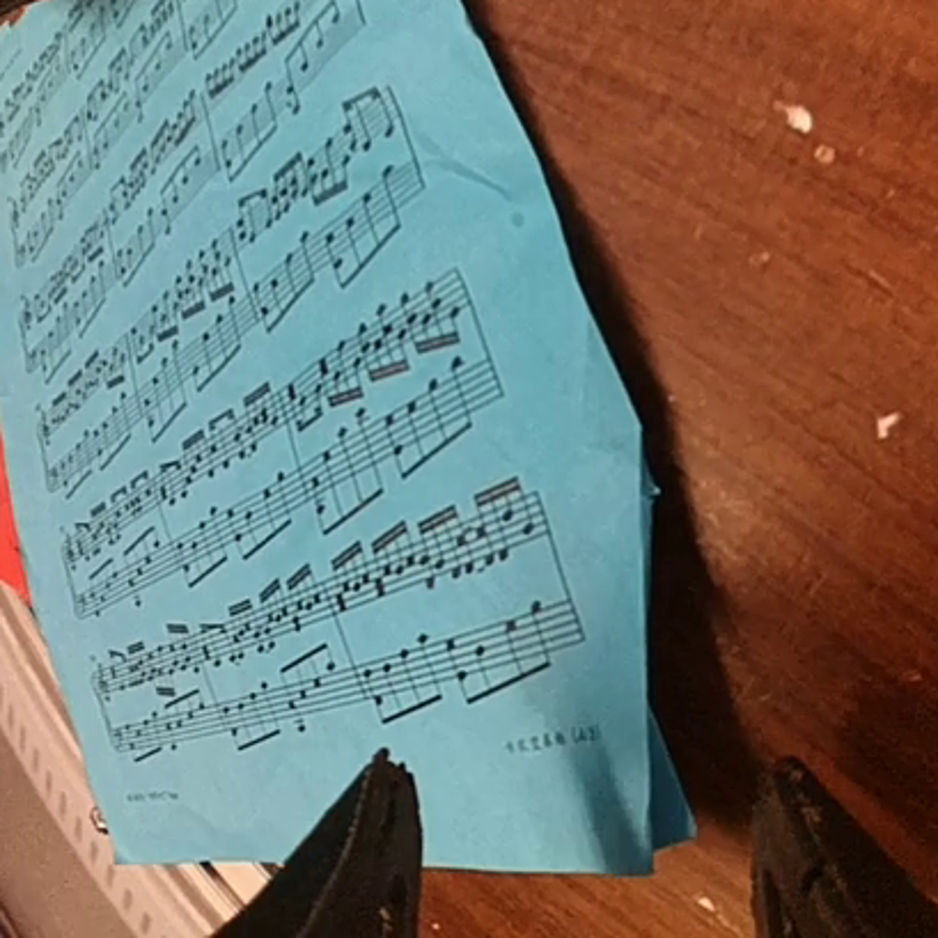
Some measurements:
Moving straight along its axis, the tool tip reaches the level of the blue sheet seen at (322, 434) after 6.4 centimetres.
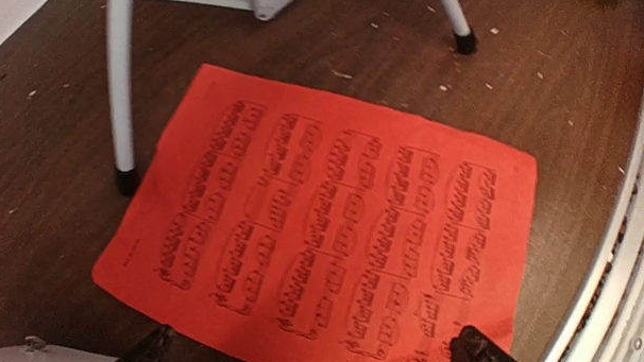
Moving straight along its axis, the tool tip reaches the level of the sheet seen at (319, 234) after 13.7 centimetres.
